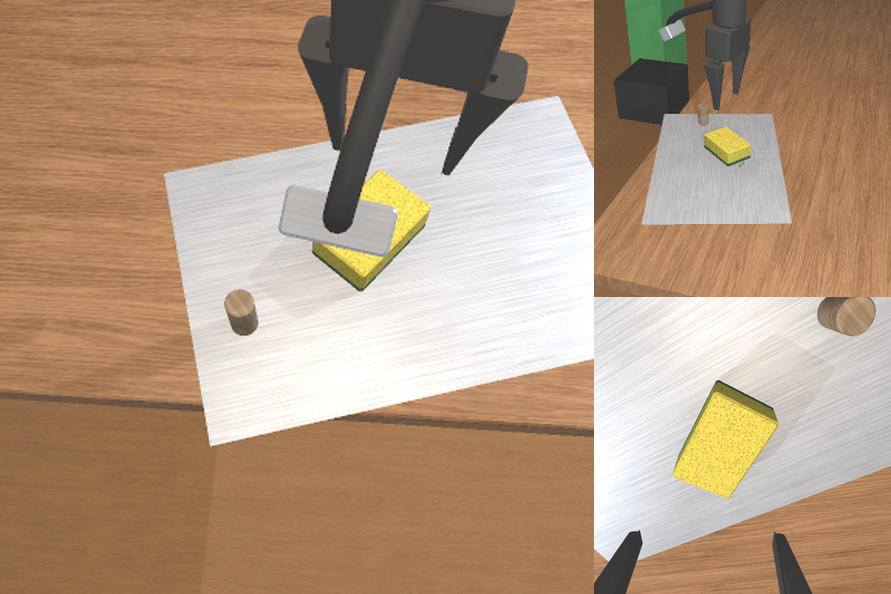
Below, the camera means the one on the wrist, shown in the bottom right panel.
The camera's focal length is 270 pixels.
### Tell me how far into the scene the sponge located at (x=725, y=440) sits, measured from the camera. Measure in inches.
8.4

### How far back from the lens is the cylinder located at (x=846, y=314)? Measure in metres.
0.162

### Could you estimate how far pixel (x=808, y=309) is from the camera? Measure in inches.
7.9

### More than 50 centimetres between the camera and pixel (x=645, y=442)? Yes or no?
no

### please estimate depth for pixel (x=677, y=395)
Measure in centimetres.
22.8

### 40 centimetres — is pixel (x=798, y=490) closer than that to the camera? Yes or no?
yes

